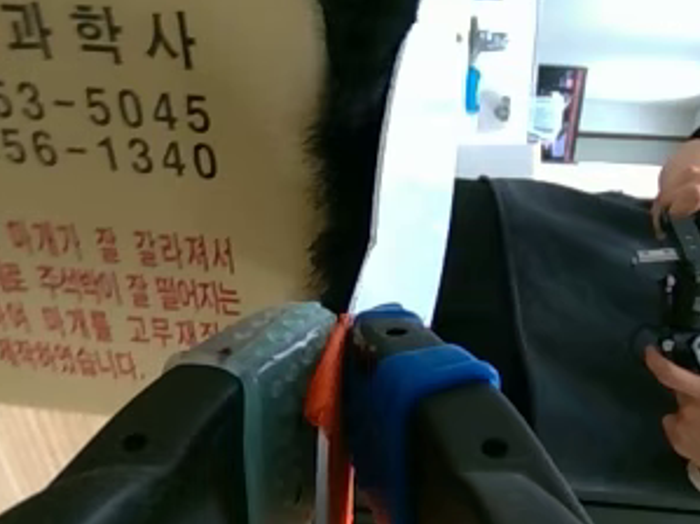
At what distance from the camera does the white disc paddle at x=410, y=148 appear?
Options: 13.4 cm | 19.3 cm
13.4 cm
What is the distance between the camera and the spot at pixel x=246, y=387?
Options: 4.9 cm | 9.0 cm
9.0 cm
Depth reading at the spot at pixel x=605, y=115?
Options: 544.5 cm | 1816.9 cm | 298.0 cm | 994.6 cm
298.0 cm
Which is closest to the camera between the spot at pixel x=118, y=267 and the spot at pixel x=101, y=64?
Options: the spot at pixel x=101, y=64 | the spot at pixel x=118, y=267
the spot at pixel x=101, y=64
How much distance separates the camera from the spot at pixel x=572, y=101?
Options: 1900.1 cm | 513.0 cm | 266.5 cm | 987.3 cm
266.5 cm
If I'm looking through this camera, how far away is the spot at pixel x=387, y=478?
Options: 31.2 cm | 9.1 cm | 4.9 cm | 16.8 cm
9.1 cm
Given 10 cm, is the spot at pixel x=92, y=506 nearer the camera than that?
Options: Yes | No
Yes
